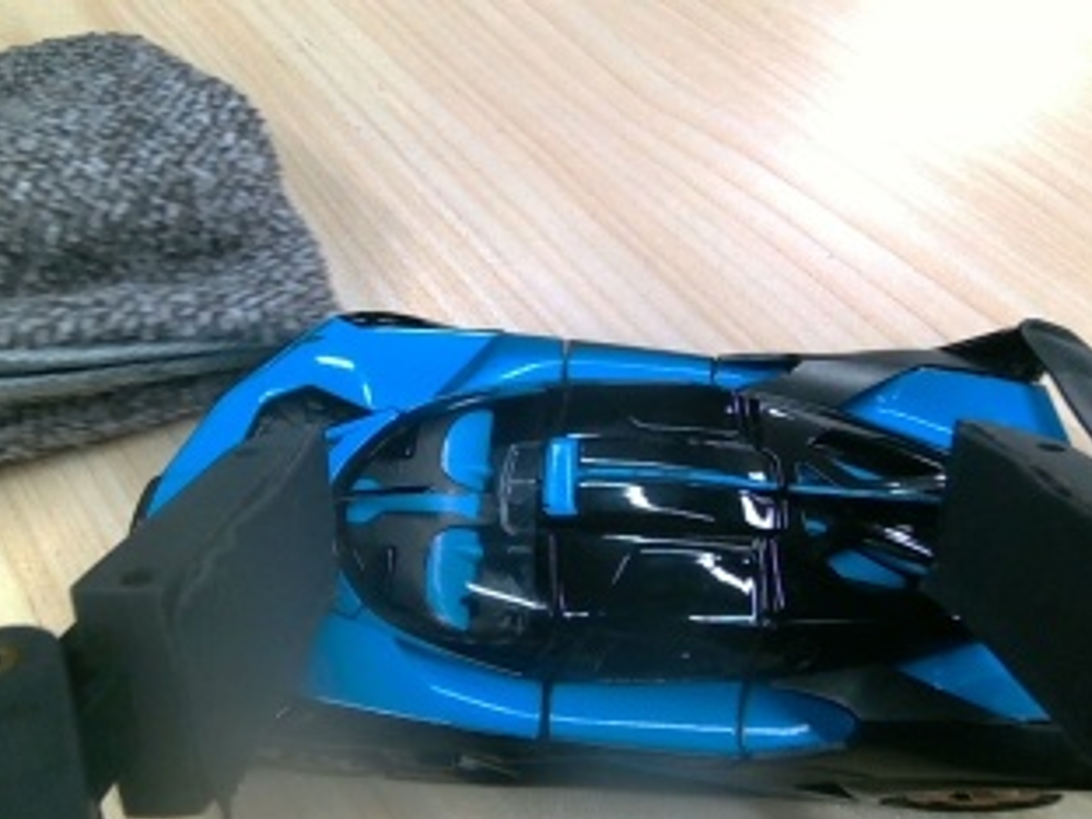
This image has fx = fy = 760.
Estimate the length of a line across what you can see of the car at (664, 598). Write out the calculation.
Real size ≈ 6.3 cm
Edges: (662, 781), (669, 351)
Size in the image = √((669 − 662)² + (781 − 351)²) = 430 px
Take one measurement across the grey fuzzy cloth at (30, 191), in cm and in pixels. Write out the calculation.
Real size ≈ 7.2 cm
Edges: (0, 57), (88, 438)
Size in the image = √((88 − 0)² + (438 − 57)²) = 391 px
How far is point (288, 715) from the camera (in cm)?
8.8
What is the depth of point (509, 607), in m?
0.097
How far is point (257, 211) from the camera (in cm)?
13.5
